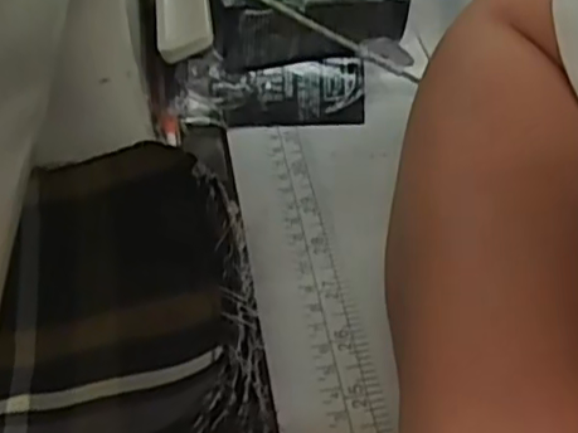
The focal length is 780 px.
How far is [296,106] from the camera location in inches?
15.66

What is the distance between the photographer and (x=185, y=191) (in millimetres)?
275

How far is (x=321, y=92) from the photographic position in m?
0.40

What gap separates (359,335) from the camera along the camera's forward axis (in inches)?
12.21

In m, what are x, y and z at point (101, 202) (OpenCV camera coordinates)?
(-0.066, -0.005, 0.278)

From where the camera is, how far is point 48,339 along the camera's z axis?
0.804 ft

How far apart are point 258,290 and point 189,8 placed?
4.98 inches

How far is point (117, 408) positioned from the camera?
0.738 feet

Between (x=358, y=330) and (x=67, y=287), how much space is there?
0.381 ft

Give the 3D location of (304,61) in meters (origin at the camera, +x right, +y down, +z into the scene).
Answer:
(0.008, -0.077, 0.390)

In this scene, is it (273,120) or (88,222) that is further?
(273,120)

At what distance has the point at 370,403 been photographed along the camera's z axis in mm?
289

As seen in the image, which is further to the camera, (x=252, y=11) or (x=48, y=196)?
(x=252, y=11)

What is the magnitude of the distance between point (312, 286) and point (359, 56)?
124mm

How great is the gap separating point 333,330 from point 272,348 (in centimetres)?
2.5

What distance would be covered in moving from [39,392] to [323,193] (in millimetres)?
174

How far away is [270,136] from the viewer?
15.65 inches

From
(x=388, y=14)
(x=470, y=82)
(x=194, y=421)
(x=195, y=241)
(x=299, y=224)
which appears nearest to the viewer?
(x=194, y=421)

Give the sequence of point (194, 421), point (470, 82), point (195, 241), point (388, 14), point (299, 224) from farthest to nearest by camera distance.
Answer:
point (388, 14) → point (299, 224) → point (470, 82) → point (195, 241) → point (194, 421)

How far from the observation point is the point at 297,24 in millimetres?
369

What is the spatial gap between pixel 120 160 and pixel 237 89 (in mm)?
120

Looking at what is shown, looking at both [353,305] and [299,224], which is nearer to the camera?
[353,305]

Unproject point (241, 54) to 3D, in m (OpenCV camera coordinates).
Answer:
(-0.023, -0.079, 0.384)
